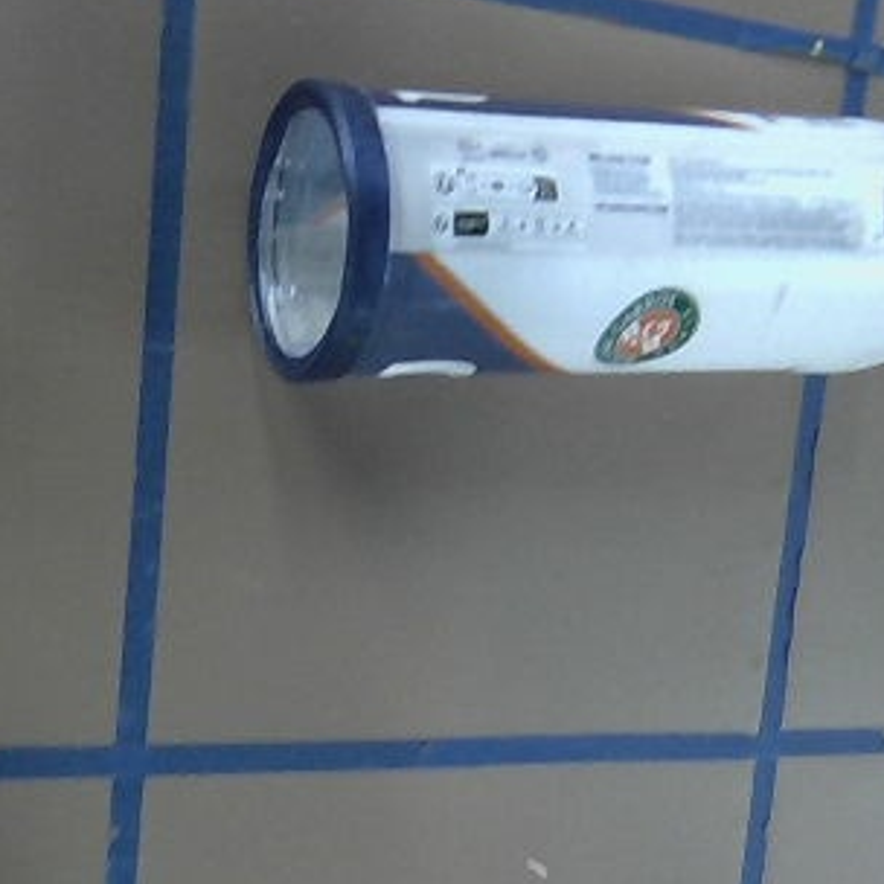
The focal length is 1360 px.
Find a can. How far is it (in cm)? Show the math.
Location: (463, 234)
Opposite edges: (604, 369), (622, 111)
Size in the image = √((622 - 604)² + (369 - 111)²) = 259 px
Physical size ≈ 6.9 cm
Distance = focal length · physical size / size in the image = 1360 · 6.9 / 259 = 36.2 cm
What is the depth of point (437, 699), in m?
0.439
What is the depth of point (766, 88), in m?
0.451
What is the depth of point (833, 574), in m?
0.489
